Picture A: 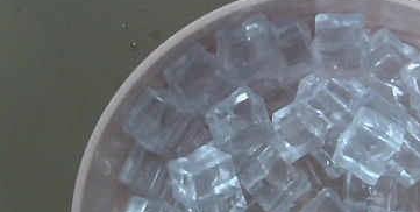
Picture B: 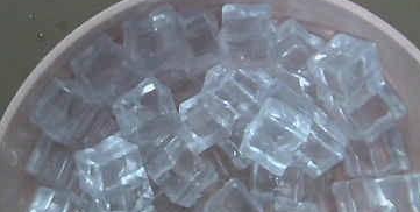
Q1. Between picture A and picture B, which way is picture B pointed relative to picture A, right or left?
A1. Right

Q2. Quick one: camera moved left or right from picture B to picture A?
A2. Left

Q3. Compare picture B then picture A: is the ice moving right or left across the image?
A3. Right

